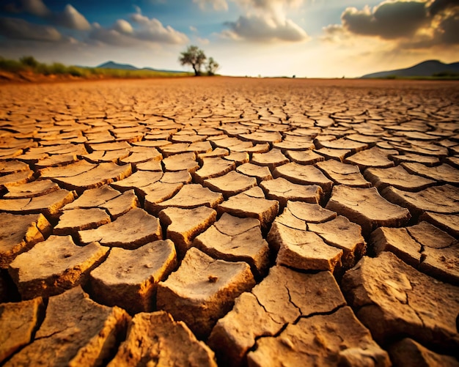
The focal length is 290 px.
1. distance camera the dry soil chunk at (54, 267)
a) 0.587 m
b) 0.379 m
a)
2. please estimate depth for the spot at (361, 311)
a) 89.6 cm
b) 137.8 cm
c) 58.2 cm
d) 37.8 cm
c)
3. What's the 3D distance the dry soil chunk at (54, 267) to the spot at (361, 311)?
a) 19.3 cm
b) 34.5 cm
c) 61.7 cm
c)
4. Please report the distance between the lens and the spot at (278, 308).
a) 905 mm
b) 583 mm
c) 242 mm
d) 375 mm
b)
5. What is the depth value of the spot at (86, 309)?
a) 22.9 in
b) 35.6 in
a)
